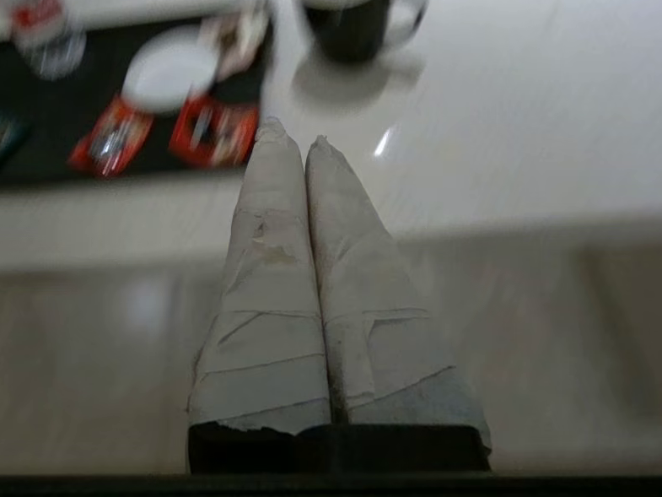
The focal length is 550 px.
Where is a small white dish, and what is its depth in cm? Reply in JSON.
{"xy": [173, 65], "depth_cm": 53.7}
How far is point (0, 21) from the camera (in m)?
0.64
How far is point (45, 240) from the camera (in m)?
0.45
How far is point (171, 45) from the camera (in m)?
0.55
